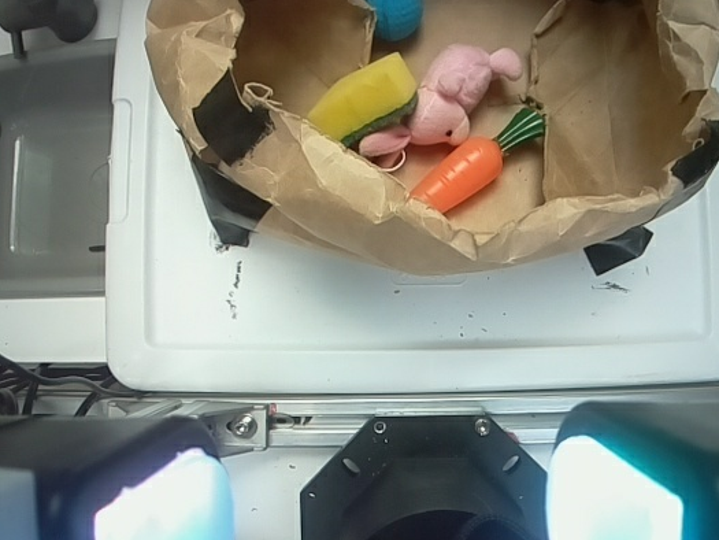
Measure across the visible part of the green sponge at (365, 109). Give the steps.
True size ≈ 3.3 cm
Edges: (349, 75), (376, 130)
Size in pixels = √((376 - 349)² + (130 - 75)²) = 61 px
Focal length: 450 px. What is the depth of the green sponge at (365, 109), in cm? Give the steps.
Depth = focal length · true size / size in pixels = 450 · 3.3 / 61 = 24.3 cm
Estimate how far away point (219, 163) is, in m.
0.18
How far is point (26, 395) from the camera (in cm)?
28.9
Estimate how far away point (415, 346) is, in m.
0.28
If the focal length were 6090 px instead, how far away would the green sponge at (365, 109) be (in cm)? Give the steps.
Depth = focal length · true size / size in pixels = 6090 · 3.3 / 61 = 329.5 cm
